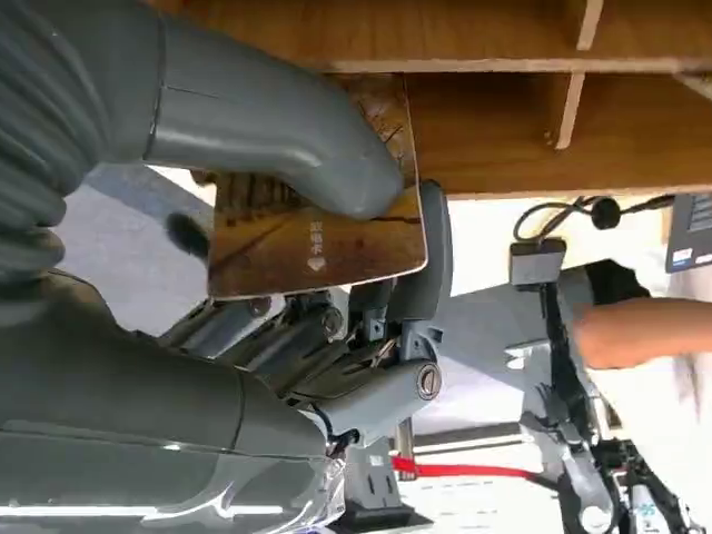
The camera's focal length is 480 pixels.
The spot at pixel <478, 298> — depth? Measure in m.
=> Around 2.75 meters.
How far is the spot at pixel <377, 471> from me, looking through this camera? Measure in m.
=> Depth: 1.37 meters.
Please tell me the depth of the spot at pixel <582, 256> as seen from the camera. Measure in m.
=> I'd estimate 0.50 meters.
The spot at pixel <556, 423> closer than the spot at pixel <649, 511>?
=> yes
What is the distance between the camera and the spot at pixel <601, 447>? Measure in m.
=> Maybe 1.83 meters.
Estimate the distance from the camera to the spot at pixel <595, 448>. Measure in m.
=> Looks like 1.80 meters.
What is the direct line distance between the spot at pixel <649, 511> and the spot at pixel <595, 448>? Measure in m.
=> Just about 2.84 meters.
